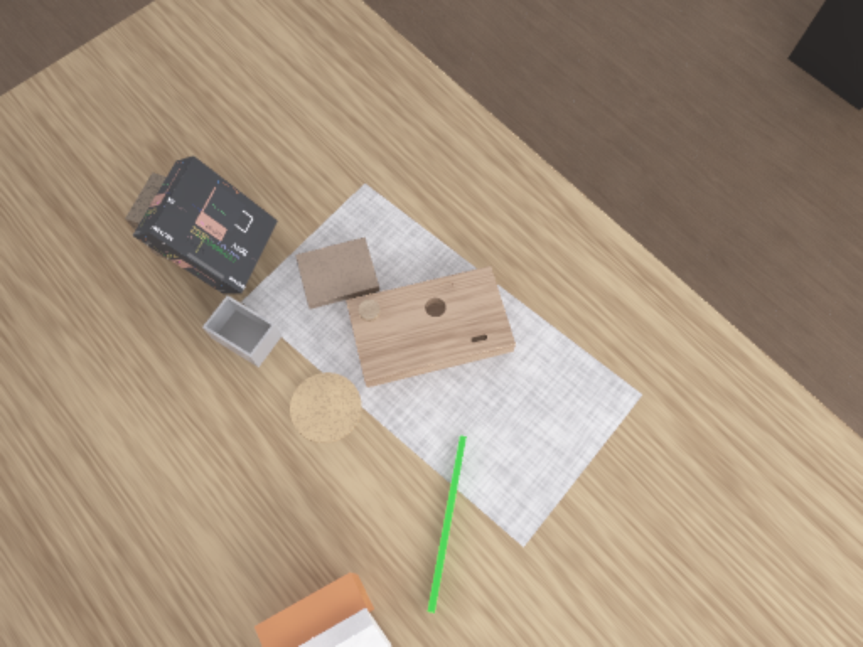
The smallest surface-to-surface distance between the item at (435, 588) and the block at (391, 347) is 3.4 inches.
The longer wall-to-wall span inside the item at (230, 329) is 2.6 inches.
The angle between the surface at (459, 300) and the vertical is 90°.
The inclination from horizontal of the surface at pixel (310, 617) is 0°.
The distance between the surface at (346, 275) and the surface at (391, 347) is 4.8 inches.
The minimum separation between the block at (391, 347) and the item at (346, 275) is 0.5 inches.
